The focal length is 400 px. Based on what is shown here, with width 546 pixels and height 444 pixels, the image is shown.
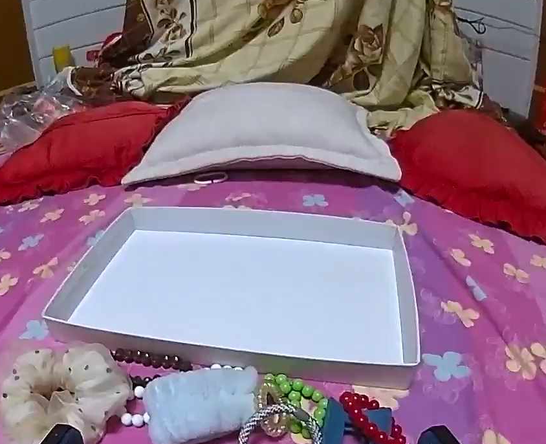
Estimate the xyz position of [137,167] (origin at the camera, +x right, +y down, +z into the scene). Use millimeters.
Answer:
(-213, -93, 614)

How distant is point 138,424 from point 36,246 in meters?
0.35

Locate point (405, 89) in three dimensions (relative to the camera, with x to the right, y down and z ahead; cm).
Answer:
(38.8, -40.6, 109.4)

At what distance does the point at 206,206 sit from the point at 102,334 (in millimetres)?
279

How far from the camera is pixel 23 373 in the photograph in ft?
0.82

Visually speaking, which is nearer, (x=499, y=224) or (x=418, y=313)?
(x=418, y=313)

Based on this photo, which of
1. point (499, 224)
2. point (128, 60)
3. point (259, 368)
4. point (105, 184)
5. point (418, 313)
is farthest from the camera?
point (128, 60)

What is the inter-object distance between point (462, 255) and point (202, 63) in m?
0.89

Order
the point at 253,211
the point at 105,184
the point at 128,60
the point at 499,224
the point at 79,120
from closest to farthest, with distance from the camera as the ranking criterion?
1. the point at 253,211
2. the point at 499,224
3. the point at 105,184
4. the point at 79,120
5. the point at 128,60

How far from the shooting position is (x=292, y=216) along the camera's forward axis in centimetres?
46.7

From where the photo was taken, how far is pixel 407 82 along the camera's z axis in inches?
42.50

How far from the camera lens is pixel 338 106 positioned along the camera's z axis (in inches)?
26.83

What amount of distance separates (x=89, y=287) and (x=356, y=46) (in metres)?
0.94

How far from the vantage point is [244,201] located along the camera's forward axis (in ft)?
1.86

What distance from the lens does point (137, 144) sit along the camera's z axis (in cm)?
65.7

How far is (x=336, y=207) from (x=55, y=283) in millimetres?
377

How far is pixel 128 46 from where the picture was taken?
1.06 m

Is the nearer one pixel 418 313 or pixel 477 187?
pixel 418 313

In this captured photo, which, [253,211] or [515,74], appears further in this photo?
[515,74]

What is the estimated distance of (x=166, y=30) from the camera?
1097 millimetres

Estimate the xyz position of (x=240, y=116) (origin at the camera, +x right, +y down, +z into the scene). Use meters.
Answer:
(-0.049, -0.171, 0.624)

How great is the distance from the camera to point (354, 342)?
0.34 meters

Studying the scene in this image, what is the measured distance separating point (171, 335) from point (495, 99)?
1350 millimetres
